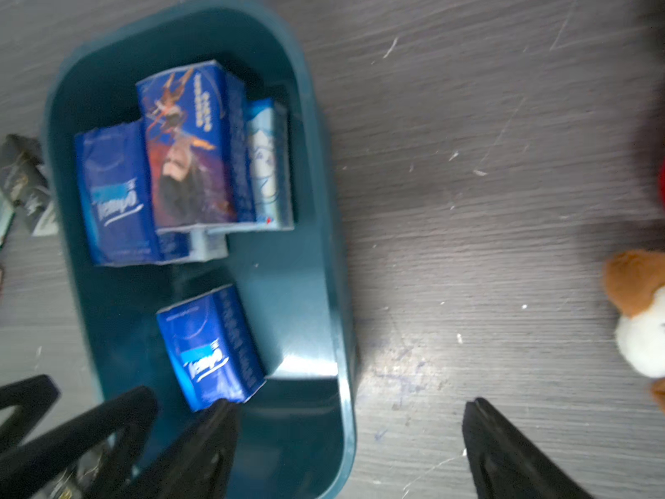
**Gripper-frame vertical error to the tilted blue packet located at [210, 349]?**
It's 5.1 centimeters down.

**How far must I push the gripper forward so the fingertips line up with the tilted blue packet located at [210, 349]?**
Around 7.7 centimeters to go.

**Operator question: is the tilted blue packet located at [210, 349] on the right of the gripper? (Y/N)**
N

